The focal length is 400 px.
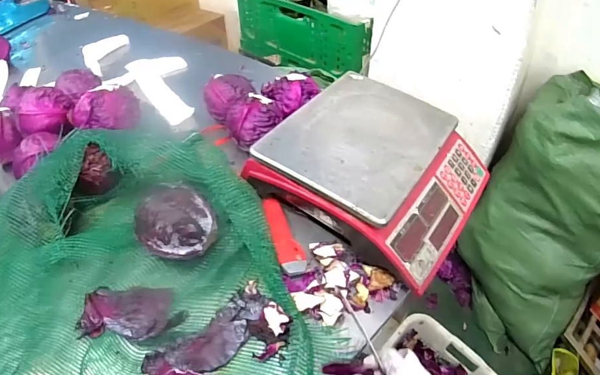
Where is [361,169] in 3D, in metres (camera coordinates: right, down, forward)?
(0.084, -0.025, 0.547)

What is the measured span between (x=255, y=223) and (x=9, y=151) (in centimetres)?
52.8

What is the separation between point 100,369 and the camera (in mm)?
424

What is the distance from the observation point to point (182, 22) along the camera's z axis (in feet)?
7.67

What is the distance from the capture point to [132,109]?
2.309ft

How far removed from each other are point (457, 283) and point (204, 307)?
1.31 meters

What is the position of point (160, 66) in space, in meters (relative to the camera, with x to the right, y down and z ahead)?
(-0.319, -0.300, 0.900)

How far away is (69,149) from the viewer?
20.65 inches

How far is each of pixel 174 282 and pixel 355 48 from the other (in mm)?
1087

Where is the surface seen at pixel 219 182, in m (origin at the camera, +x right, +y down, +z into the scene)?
(-0.115, -0.007, 0.569)

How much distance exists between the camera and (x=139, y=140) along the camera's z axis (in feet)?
1.96

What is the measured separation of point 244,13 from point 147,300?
54.43 inches

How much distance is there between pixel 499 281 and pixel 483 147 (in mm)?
504

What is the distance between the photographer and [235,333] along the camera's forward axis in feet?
1.53

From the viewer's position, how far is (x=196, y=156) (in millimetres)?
599

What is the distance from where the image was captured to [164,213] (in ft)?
1.62

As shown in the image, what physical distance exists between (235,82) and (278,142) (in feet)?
0.72

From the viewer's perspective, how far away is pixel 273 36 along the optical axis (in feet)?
5.00
